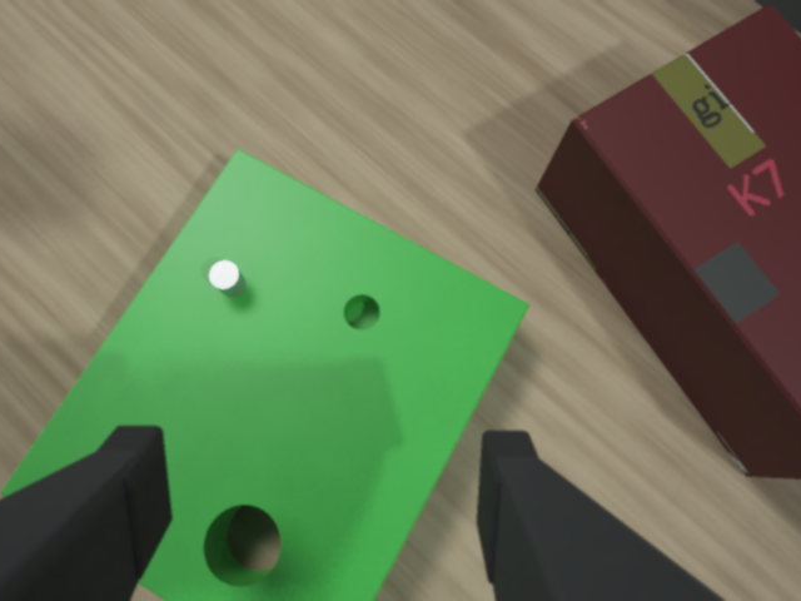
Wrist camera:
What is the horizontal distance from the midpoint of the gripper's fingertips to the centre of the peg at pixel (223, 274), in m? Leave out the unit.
0.056
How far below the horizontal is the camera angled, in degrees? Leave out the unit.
76
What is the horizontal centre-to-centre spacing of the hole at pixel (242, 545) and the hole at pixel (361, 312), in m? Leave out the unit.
0.063
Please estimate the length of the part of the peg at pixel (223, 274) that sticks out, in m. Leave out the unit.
0.009
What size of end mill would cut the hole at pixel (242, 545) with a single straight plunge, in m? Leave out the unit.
0.018
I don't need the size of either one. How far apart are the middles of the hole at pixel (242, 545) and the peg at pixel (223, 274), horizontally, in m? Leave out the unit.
0.064
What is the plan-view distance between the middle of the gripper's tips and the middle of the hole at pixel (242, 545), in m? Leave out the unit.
0.029
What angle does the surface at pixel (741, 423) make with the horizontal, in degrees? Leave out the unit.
90
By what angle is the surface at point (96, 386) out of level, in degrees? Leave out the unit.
0
